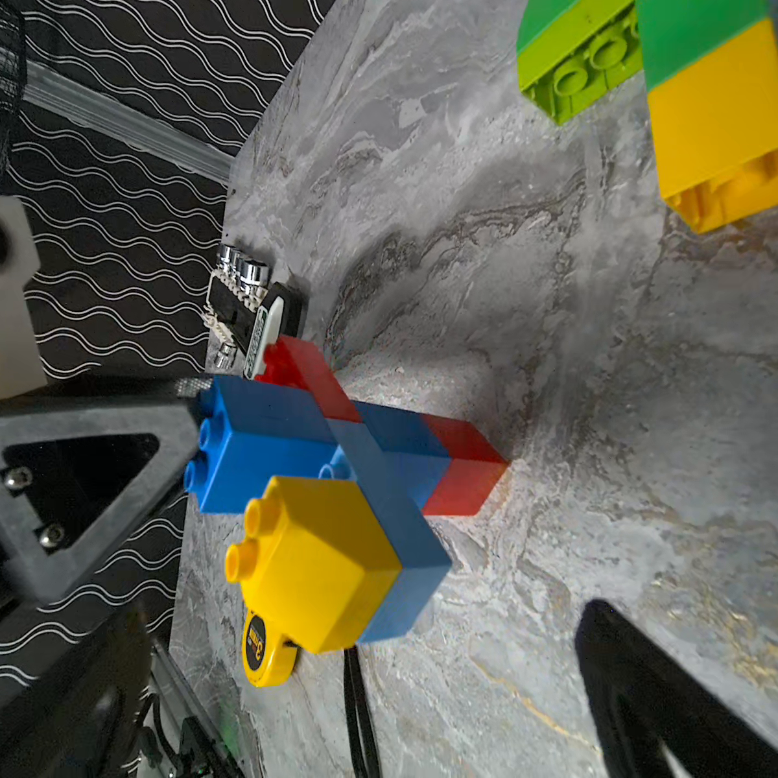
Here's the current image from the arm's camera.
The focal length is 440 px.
The lateral move that lines the hand up with the blue brick at (267, 436) is 1.3 inches left.
The lateral move that lines the hand up with the yellow end brick at (730, 150) is 4.0 inches right.
Counting only the direction the gripper points, the yellow end brick at (730, 150) is ahead of the jaw tips by 3.0 inches.
The remaining forward travel before the fingers are even with the blue brick at (267, 436) is 2.2 inches.
